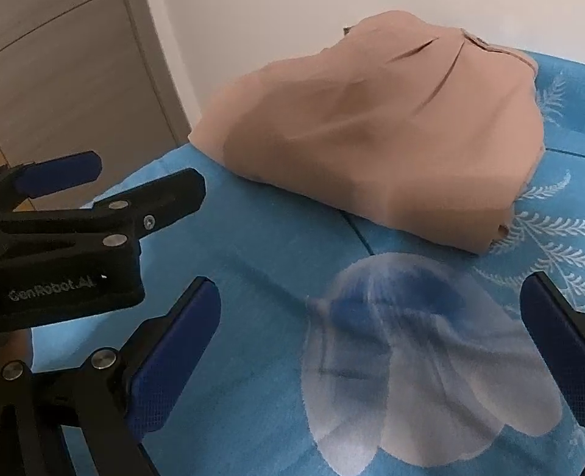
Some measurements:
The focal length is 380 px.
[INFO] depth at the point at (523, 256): 0.186 m
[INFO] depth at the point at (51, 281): 0.100 m
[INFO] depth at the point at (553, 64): 0.237 m
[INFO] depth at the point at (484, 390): 0.144 m
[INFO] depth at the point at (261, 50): 0.629 m
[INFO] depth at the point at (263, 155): 0.262 m
